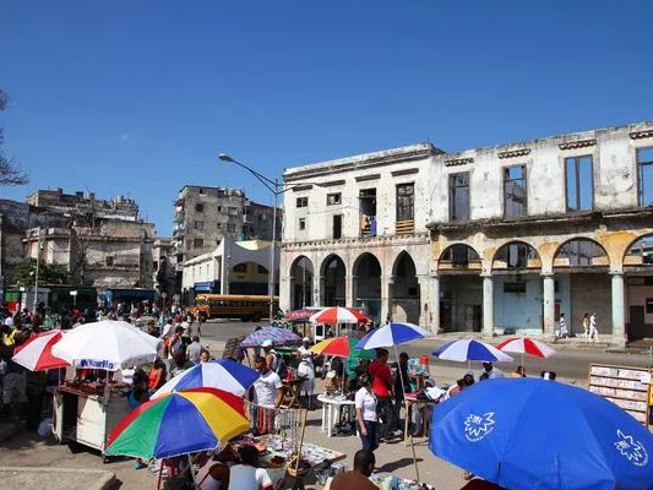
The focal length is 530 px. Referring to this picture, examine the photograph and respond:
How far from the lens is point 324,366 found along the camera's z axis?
16547 millimetres

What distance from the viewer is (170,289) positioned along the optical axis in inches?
2878

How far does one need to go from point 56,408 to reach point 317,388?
24.4 ft

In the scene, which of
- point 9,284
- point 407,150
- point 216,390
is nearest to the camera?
point 216,390

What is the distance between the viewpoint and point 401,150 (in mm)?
37318

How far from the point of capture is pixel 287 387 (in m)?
11.2

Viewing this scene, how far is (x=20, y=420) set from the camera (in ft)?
35.4

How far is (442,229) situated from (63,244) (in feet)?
150

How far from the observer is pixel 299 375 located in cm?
1200

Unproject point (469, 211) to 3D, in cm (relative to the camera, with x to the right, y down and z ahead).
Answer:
(914, -215, 3401)

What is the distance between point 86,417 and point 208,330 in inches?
1087

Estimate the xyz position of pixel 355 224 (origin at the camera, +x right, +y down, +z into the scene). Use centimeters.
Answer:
(217, -150, 3941)

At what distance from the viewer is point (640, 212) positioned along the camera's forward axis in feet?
87.9

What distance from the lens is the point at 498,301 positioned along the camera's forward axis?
33950 millimetres

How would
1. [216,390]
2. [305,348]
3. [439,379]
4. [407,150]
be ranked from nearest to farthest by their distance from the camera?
[216,390] → [305,348] → [439,379] → [407,150]

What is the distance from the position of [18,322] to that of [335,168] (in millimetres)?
26460

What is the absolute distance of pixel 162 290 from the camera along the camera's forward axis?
73.2 meters

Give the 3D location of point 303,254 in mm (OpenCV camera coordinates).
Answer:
(-1848, 727, 42342)

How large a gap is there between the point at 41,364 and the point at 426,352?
19.0 m

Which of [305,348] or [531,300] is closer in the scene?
[305,348]

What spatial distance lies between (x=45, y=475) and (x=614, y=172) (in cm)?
2918

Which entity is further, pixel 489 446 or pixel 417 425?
pixel 417 425

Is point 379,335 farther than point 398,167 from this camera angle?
No
